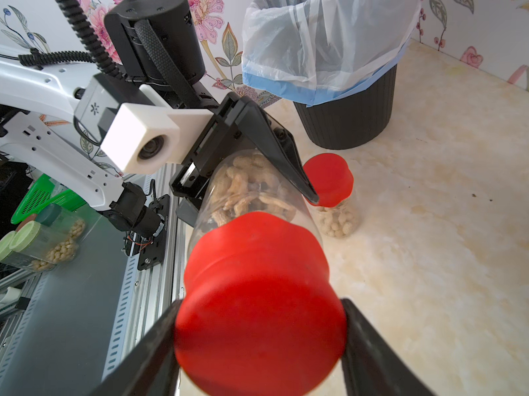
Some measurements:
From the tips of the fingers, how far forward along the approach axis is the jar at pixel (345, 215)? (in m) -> 0.233 meters
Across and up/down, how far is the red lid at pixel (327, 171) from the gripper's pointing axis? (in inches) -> right by 3.5 inches; down by 1.0 inches
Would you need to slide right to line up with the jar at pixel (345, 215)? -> yes
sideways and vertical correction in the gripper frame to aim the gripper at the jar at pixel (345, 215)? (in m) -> right by 0.131 meters; down by 0.100 meters
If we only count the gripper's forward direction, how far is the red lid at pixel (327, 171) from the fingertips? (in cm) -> 21.7 centimeters
